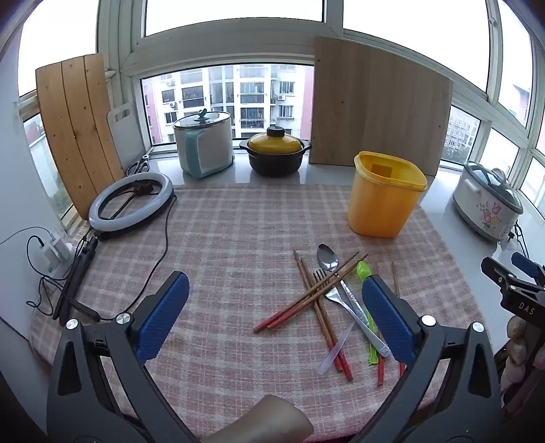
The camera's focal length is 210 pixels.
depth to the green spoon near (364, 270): 12.4 in.
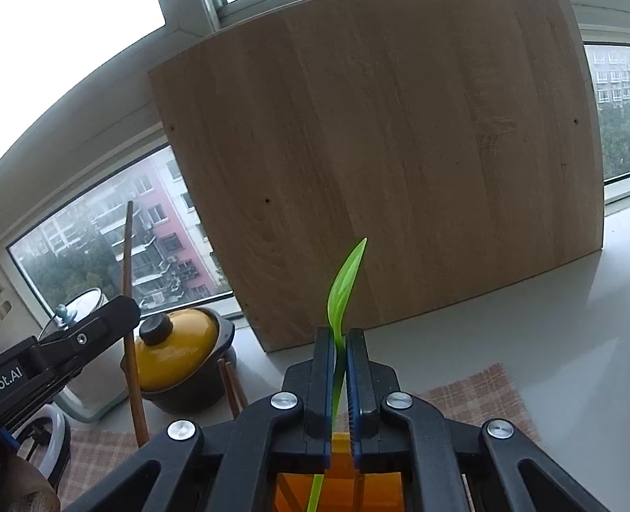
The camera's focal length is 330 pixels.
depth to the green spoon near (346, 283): 4.7 in.
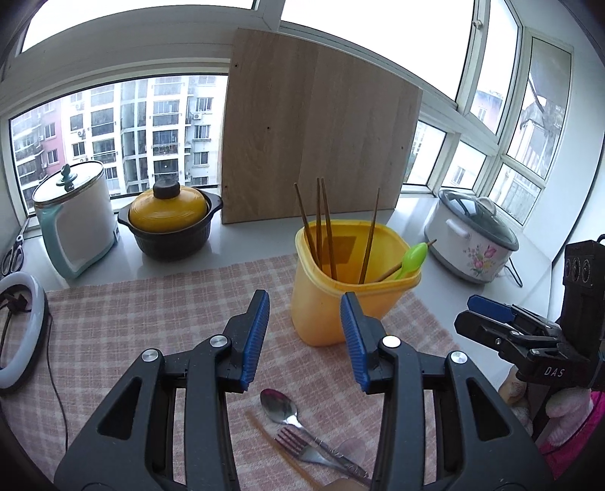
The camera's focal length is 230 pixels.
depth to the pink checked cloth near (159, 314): 10.9 in.
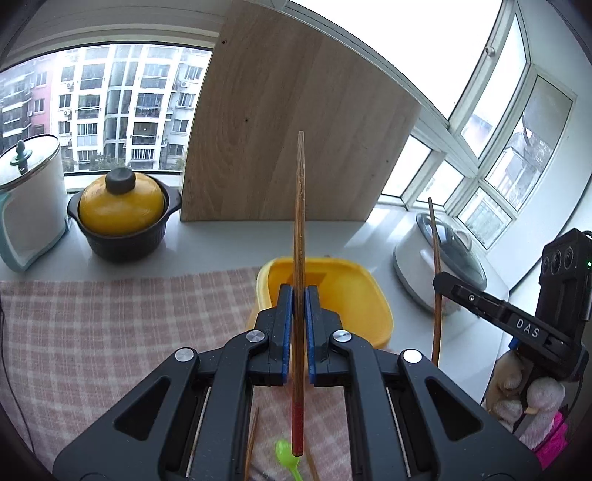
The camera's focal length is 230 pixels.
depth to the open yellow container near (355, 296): 10.9 in.
